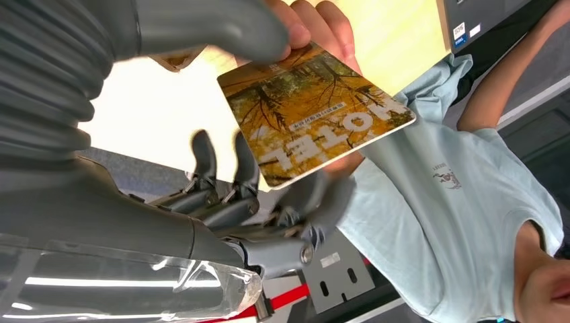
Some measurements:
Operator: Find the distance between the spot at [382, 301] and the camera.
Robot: 804 millimeters.
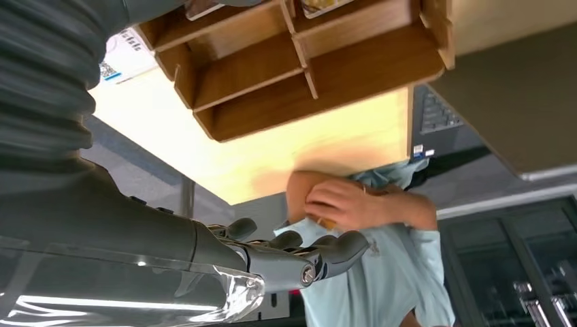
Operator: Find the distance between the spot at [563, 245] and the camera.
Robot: 3156 millimeters.
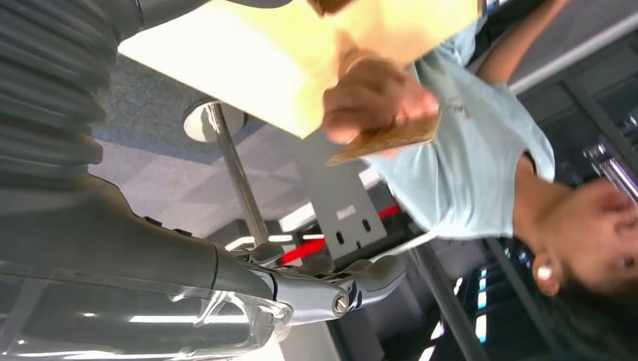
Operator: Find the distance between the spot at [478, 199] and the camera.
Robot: 587 millimeters.
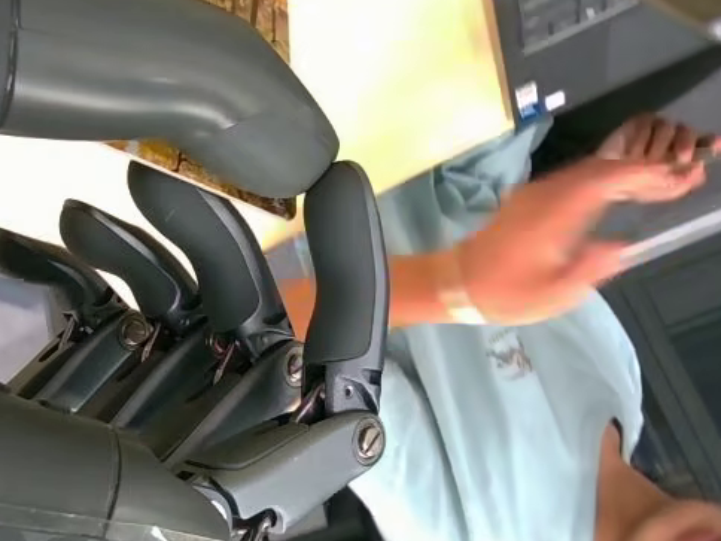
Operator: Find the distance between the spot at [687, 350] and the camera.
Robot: 3433 millimeters.
